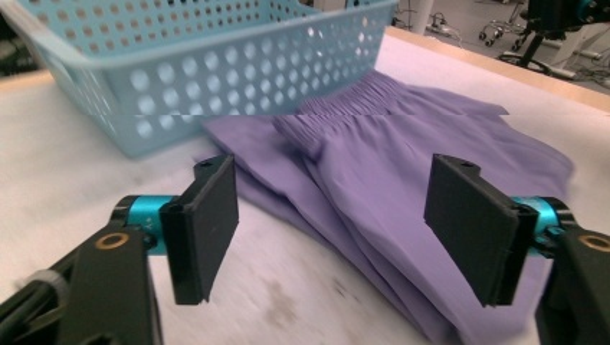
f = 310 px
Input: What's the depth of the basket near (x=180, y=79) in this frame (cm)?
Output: Roughly 20 cm.
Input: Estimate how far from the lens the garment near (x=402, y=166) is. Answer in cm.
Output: 21 cm.
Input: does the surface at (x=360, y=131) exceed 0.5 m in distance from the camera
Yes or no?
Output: no
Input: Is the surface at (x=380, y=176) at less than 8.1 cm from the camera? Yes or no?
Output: no
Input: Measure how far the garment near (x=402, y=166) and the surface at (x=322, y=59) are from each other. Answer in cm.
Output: Looks like 14 cm.
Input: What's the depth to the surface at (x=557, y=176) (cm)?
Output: Looks like 22 cm.
